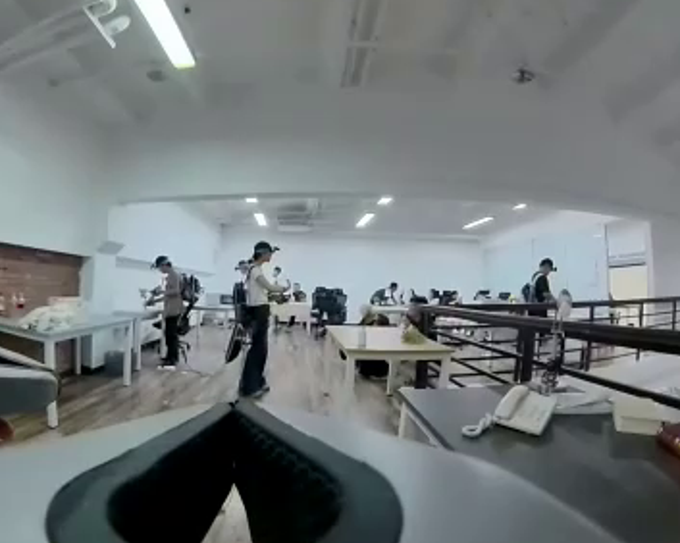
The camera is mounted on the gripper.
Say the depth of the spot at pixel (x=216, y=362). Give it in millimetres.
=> 3837
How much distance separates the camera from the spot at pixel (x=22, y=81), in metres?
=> 1.148
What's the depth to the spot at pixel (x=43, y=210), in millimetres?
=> 1662
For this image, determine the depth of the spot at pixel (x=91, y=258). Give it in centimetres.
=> 240.6
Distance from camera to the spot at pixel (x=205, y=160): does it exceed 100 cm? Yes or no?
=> yes
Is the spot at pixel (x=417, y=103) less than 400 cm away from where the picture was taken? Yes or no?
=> yes
